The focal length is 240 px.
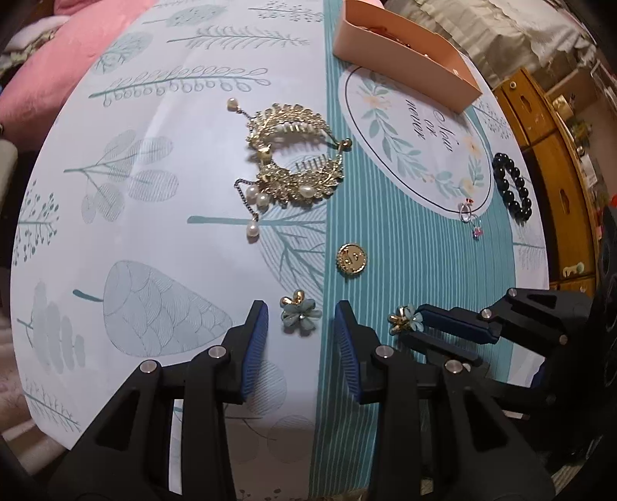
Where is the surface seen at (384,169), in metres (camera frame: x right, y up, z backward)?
(0.063, 0.057, -0.169)

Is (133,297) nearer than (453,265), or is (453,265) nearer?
(133,297)

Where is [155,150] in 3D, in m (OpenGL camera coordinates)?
(-0.105, 0.066, -0.136)

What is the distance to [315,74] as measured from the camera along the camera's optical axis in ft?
0.591

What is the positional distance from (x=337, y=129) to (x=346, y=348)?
153 mm

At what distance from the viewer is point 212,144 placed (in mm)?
145

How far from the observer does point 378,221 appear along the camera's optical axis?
0.518ft

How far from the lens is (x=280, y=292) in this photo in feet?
0.443

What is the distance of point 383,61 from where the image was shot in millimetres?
185

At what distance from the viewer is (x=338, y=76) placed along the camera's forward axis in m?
0.186

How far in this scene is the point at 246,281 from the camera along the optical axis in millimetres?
132

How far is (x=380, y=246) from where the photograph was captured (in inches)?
6.07

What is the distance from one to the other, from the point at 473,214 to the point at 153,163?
0.896 ft

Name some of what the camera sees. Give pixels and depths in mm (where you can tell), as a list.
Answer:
- bench [560,192]
- blue flower earring [300,313]: 134 mm

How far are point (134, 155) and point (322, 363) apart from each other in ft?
0.627

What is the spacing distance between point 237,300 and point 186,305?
0.102 feet

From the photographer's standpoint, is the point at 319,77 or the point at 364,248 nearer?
the point at 364,248
